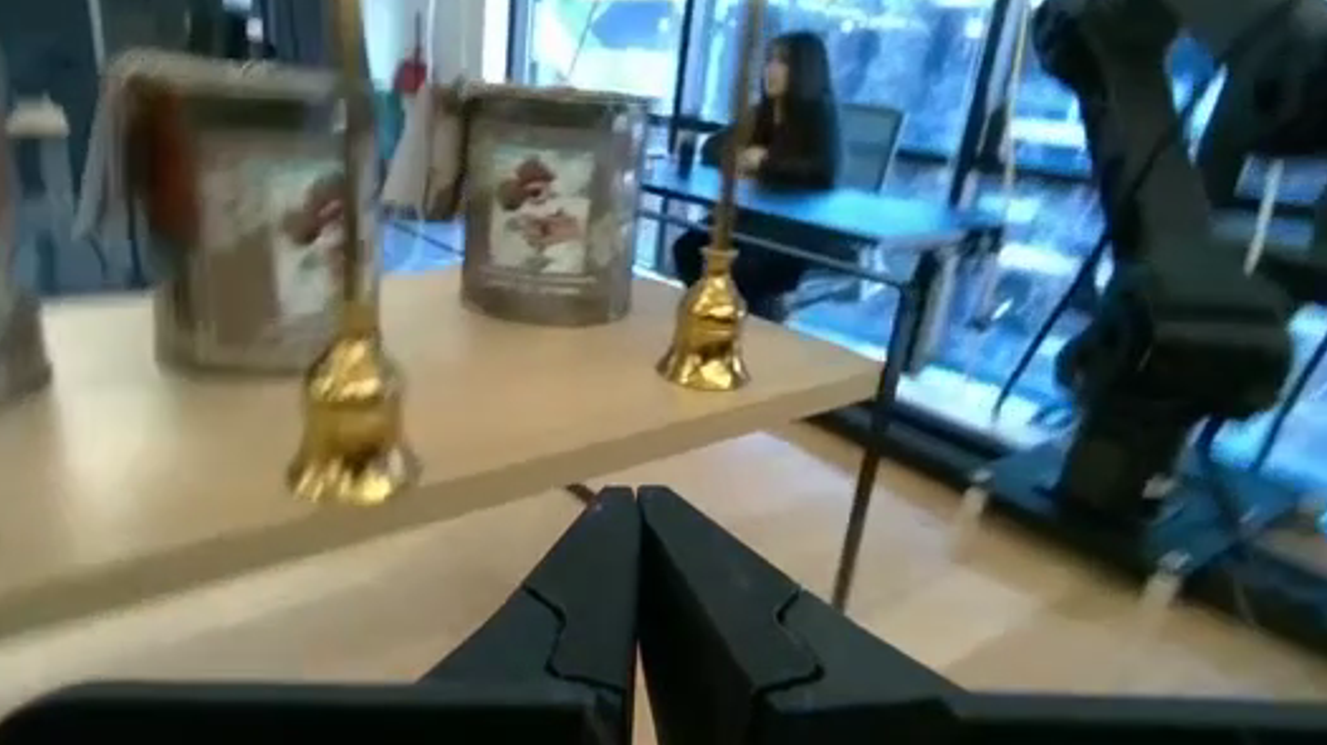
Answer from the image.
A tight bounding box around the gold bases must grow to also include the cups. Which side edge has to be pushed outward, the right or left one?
right

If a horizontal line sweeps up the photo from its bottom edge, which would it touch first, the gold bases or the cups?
the gold bases

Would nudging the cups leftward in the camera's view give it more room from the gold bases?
no

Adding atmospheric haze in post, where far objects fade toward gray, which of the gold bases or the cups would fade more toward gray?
the cups

